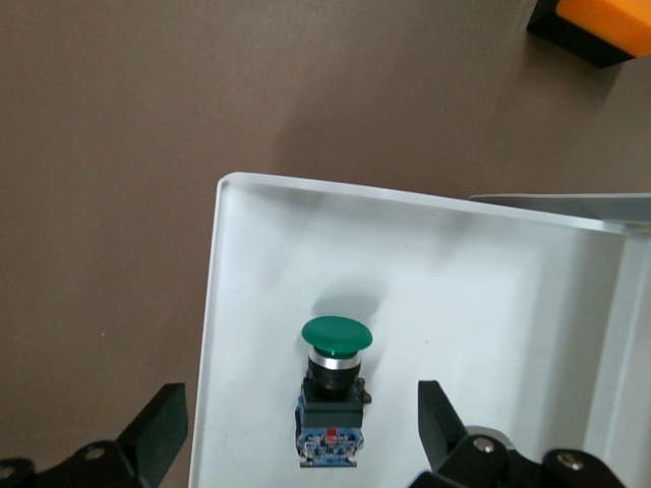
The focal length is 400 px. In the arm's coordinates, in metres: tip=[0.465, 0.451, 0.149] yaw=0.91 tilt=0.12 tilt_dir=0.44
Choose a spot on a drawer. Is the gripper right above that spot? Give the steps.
Drawer: pixel (254, 305)
Where the gripper would land: (296, 328)
Error right in the picture ≈ -0.022 m
Error up in the picture ≈ 0.016 m
Picture right, in the arm's axes = (cos(yaw), sin(yaw)) = (cos(0.91), sin(0.91)) = (0.614, 0.790)
Picture up, in the arm's axes = (-sin(yaw), cos(yaw)) = (-0.790, 0.614)
Move = error right × picture right + error up × picture up = -0.022 × (0.614, 0.790) + 0.016 × (-0.790, 0.614) = (-0.026, -0.008) m
Goal = tip + move = (0.465, 0.451) + (-0.026, -0.008) = (0.439, 0.443) m
Distance to move = √((-0.026)² + (-0.008)²) = 0.027 m
Lined up (within 0.02 m)? 0.027 ≥ 0.02, so no
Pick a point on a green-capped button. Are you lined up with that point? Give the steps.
Green-capped button: pixel (336, 391)
Where the gripper would land: (296, 328)
Error right in the picture ≈ 0.020 m
Error up in the picture ≈ -0.027 m
Picture right, in the arm's axes = (cos(yaw), sin(yaw)) = (cos(0.91), sin(0.91)) = (0.614, 0.790)
Picture up, in the arm's axes = (-sin(yaw), cos(yaw)) = (-0.790, 0.614)
Move = error right × picture right + error up × picture up = 0.020 × (0.614, 0.790) + (-0.027) × (-0.790, 0.614) = (0.034, -0.001) m
Goal = tip + move = (0.465, 0.451) + (0.034, -0.001) = (0.499, 0.450) m
Distance to move = √(0.034² + (-0.001)²) = 0.034 m
Lined up (within 0.02 m)? 0.034 ≥ 0.02, so no
